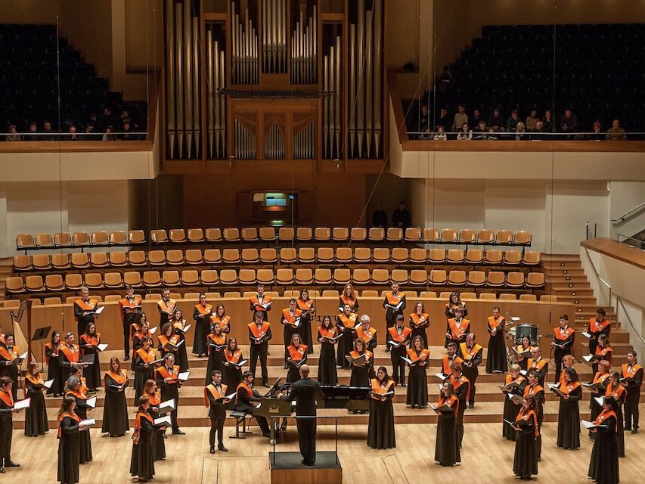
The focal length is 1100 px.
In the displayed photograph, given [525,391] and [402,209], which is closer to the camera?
[525,391]

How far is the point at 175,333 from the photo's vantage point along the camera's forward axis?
1489 cm

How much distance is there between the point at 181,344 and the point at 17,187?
5807mm

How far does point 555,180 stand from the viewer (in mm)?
19472

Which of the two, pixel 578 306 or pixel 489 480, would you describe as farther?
pixel 578 306

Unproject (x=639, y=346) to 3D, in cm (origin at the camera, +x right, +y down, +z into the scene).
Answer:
(485, 160, 1694)

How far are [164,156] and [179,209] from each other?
7.70 ft

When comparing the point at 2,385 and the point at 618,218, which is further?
the point at 618,218

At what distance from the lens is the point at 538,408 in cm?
1329

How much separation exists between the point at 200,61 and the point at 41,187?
11.7 ft

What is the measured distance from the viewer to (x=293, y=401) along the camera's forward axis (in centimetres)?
1357

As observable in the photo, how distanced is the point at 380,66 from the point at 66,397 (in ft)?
33.0

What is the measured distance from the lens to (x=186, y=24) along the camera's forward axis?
19505 mm

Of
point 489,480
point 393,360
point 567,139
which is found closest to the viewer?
point 489,480

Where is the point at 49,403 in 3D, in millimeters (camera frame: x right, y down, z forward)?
(-3771, 2230, 15134)

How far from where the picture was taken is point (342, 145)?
19901mm

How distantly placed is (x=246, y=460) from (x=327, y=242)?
7.09 m

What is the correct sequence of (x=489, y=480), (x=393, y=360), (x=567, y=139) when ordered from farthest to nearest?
(x=567, y=139), (x=393, y=360), (x=489, y=480)

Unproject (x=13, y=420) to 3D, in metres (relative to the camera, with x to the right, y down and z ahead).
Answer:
(-4.14, 2.38, 14.64)

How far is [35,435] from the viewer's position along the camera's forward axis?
14237mm

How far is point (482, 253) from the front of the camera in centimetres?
1851

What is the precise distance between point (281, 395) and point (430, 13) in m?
9.82

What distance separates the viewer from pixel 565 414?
13865 millimetres
